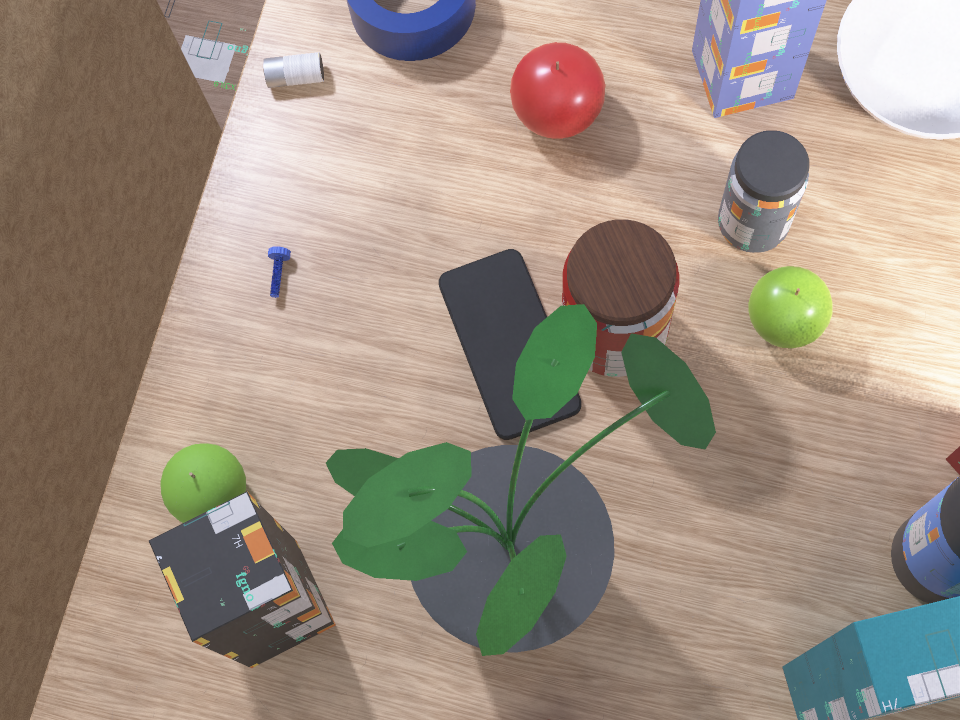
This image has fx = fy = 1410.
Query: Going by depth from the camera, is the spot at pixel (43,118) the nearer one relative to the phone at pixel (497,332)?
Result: no
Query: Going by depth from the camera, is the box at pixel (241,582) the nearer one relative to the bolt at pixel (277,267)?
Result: yes
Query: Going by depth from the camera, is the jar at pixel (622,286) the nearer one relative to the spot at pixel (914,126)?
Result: yes
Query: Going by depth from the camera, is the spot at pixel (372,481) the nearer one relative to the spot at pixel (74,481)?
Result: yes
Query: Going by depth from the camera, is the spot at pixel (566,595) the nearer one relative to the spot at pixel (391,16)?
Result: yes
